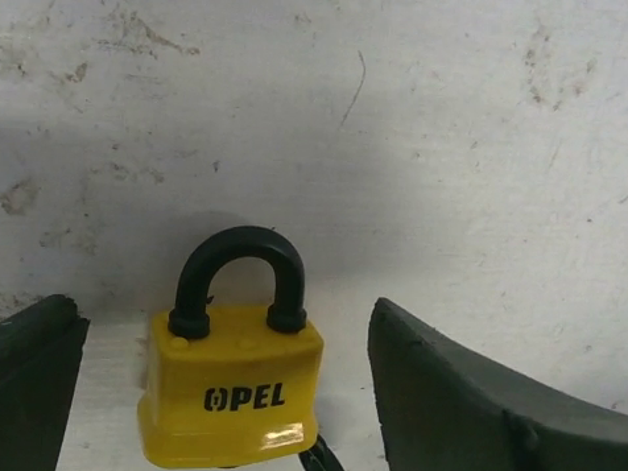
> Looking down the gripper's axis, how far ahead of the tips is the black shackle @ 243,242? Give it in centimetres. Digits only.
0.8
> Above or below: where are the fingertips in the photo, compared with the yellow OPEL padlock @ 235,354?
Above.
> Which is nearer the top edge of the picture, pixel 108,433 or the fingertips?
The fingertips.
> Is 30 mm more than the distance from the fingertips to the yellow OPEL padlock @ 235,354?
Yes.
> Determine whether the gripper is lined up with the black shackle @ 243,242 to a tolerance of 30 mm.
Yes.
